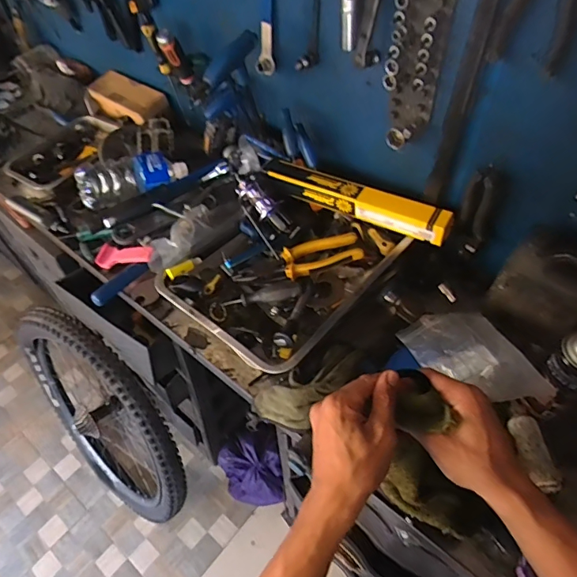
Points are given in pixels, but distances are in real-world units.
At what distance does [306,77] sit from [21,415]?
4.968ft

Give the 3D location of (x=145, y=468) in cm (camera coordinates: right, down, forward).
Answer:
(-38.6, 48.6, 122.0)

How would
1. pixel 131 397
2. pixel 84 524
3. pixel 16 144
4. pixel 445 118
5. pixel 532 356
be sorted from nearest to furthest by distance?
1. pixel 445 118
2. pixel 532 356
3. pixel 131 397
4. pixel 16 144
5. pixel 84 524

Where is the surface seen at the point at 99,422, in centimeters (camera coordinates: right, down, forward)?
(-51.7, 36.7, 123.7)

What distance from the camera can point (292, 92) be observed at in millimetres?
820

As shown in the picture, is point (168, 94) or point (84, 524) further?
point (84, 524)

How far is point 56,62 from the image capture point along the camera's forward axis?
3.967 ft

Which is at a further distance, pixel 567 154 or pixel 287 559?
pixel 567 154

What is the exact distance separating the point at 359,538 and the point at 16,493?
120.3 cm

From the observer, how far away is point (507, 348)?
0.640m

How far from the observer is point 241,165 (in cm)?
94.7

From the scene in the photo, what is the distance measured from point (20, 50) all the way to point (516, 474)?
1.514m

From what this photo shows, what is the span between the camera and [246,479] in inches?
52.24

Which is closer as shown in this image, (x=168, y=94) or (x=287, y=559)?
(x=287, y=559)

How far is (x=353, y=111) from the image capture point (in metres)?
0.759

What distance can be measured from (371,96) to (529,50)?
24.0 centimetres

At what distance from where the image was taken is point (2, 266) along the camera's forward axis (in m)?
2.039

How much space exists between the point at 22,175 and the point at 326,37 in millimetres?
721

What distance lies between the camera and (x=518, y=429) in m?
0.618

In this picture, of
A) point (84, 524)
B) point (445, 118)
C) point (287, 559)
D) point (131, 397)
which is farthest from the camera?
point (84, 524)

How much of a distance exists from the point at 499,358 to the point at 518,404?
7.2 centimetres

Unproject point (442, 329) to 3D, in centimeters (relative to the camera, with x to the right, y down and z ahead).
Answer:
(23.0, 6.2, 67.9)

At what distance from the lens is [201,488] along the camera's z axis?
4.698ft
